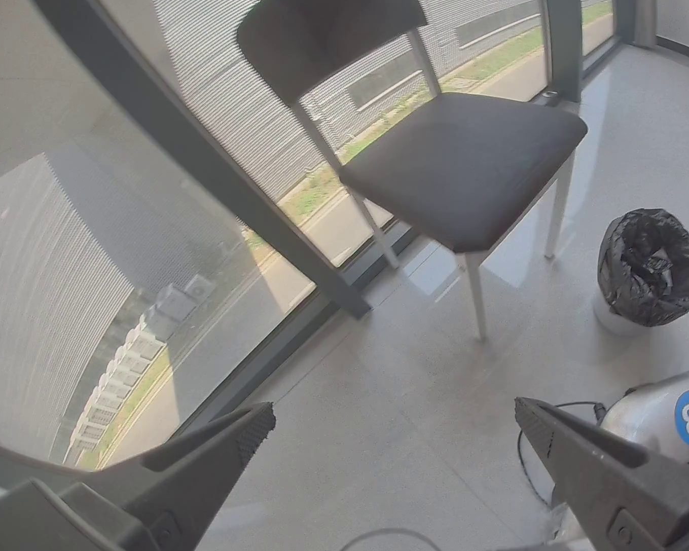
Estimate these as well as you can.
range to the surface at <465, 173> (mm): 357
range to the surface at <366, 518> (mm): 519
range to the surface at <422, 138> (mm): 449
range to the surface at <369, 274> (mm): 862
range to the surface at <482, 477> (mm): 456
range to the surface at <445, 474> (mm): 500
